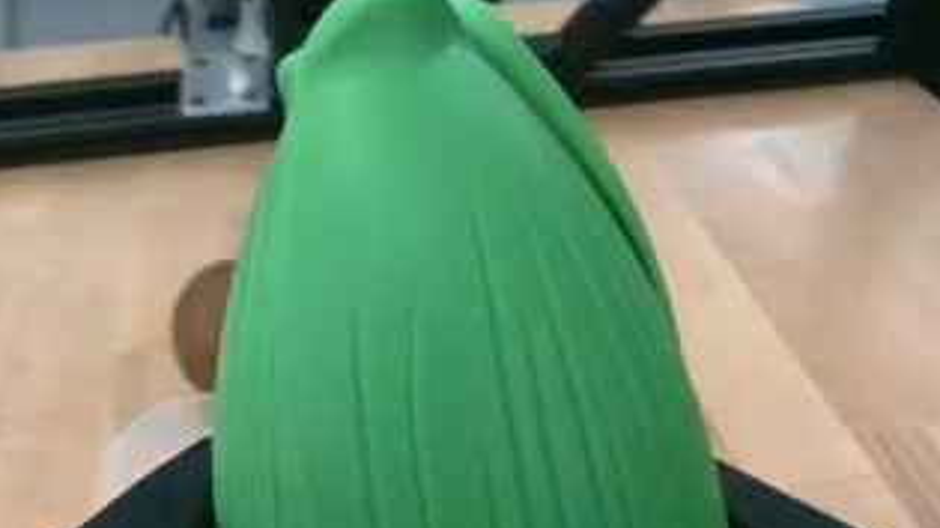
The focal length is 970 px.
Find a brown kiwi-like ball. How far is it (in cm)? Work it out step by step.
Location: (195, 335)
Edges: (189, 381), (207, 266)
Size in pixels = √((207 - 189)² + (381 - 266)²) = 116 px
Real size ≈ 4.6 cm
Distance = focal length · real size / size in pixels = 970 · 4.6 / 116 = 38.5 cm
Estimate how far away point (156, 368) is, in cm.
40.5
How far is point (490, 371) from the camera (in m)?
0.072
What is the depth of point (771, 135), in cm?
53.0
